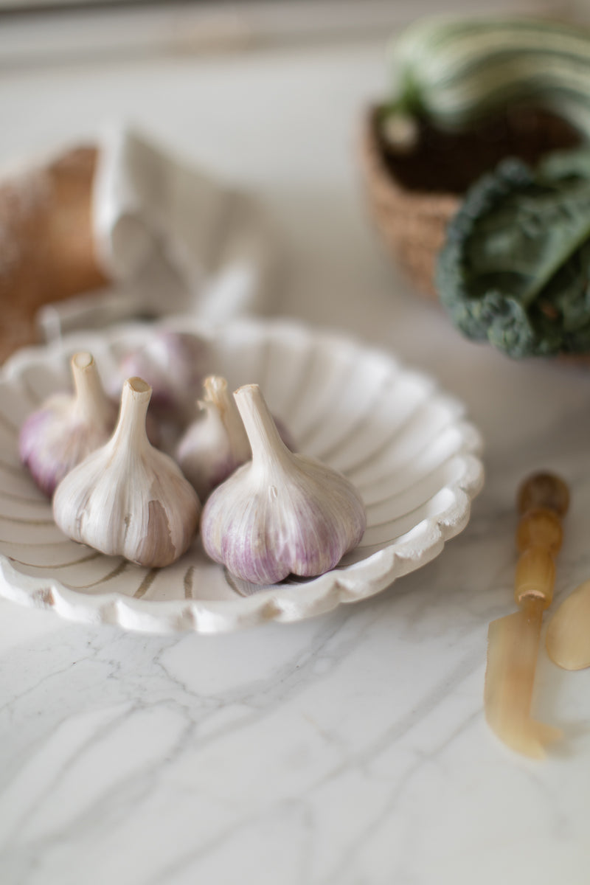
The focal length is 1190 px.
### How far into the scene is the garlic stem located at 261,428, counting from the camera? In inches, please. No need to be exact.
The camera is 16 in from the garlic stem located at 261,428.

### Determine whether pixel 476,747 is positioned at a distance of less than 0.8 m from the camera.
yes

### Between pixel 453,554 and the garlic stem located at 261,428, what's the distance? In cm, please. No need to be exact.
Estimated: 11 cm.

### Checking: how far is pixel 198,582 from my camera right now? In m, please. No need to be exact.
Somewhere near 0.41 m.

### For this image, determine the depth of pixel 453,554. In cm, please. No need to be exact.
Close to 46 cm.

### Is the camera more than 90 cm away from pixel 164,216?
no

